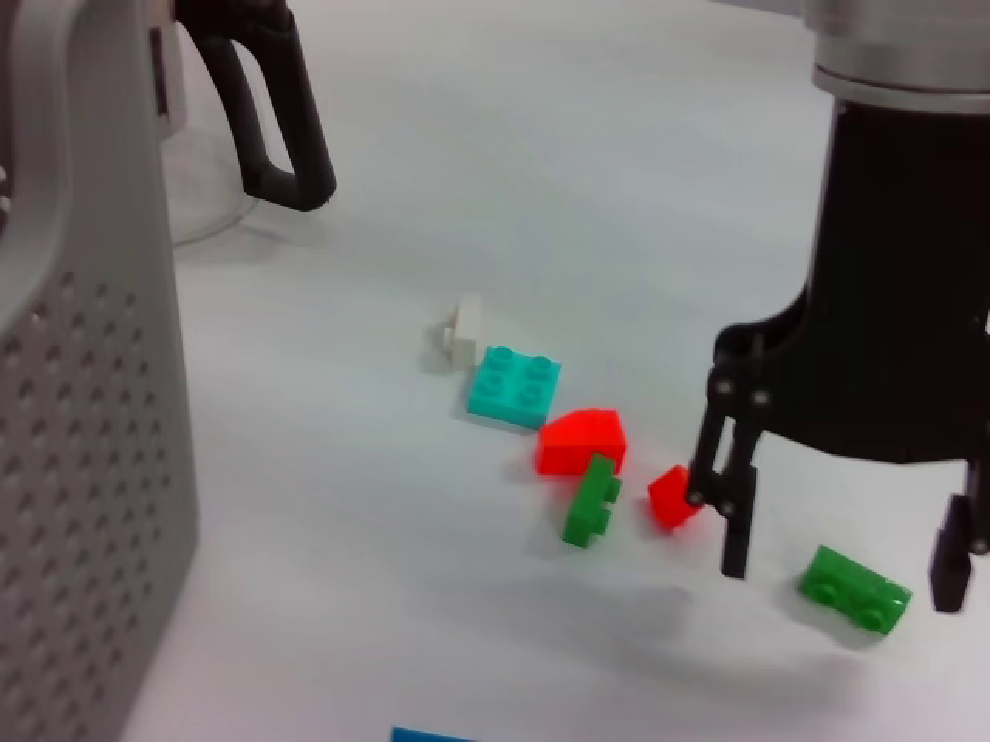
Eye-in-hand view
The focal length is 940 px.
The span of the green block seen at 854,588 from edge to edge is 0.017 m.
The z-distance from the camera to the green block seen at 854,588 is 0.306 m.
